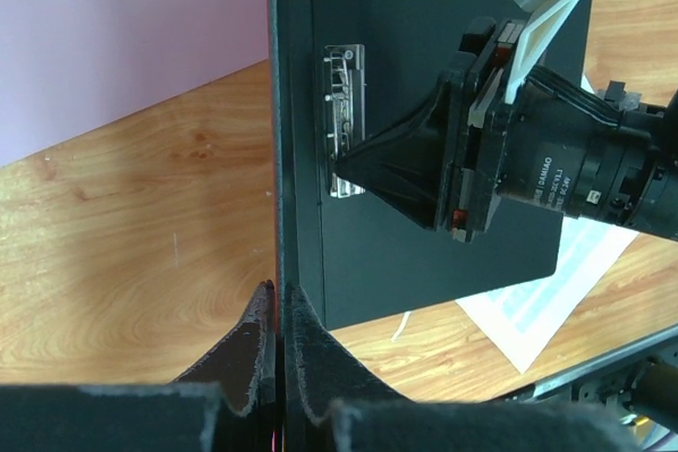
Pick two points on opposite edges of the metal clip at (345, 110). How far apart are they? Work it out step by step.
True span ≈ 9.7 cm
Edge pixels: (343, 46), (348, 196)
Span in pixels = sqrt((348 - 343)^2 + (196 - 46)^2) = 150 px
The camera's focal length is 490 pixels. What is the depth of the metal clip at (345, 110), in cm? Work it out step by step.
Depth = focal length * true span / span in pixels = 490 * 9.7 / 150 = 31.7 cm
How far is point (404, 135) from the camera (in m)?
0.260
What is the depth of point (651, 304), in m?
0.522
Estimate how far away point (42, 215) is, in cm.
27.9
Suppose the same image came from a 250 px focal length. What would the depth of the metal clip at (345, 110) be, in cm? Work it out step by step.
Depth = focal length * true span / span in pixels = 250 * 9.7 / 150 = 16.2 cm
